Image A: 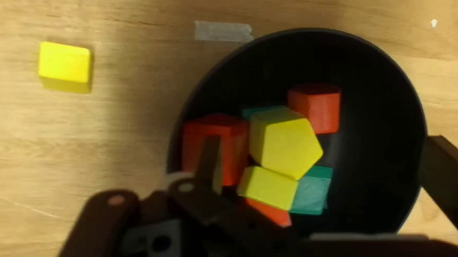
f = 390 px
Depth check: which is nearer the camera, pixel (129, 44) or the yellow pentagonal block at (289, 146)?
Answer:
the yellow pentagonal block at (289, 146)
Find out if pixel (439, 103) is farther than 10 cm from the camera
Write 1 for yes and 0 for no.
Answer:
1
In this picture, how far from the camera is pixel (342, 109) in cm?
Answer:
~28.9 cm
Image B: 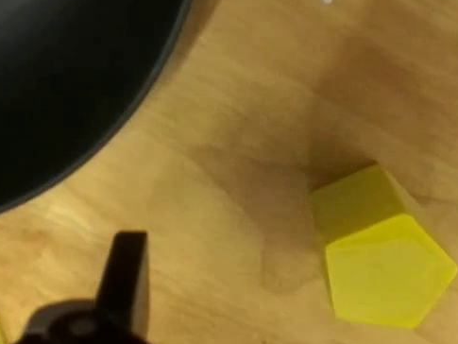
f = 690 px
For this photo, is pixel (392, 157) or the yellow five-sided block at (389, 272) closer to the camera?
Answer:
the yellow five-sided block at (389, 272)
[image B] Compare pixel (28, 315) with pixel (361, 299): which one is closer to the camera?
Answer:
pixel (361, 299)
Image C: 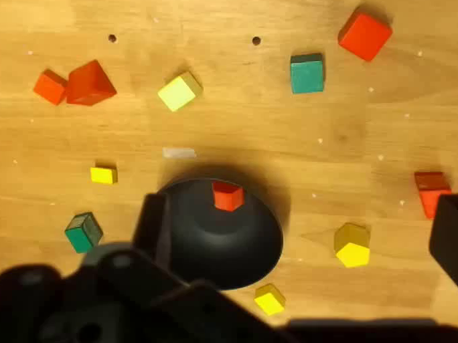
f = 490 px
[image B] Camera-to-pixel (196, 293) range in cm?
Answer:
~25.2 cm
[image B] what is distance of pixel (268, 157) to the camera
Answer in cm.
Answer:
~23.3 cm
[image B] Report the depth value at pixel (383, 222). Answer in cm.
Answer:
~19.5 cm
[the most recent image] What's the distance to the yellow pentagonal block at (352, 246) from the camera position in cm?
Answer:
~59.7 cm
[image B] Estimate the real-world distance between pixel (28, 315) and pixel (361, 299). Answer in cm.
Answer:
~12.6 cm
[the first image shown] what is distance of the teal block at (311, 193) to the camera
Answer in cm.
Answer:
~24.4 cm
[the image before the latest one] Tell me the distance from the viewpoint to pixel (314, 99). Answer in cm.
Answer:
~22.6 cm
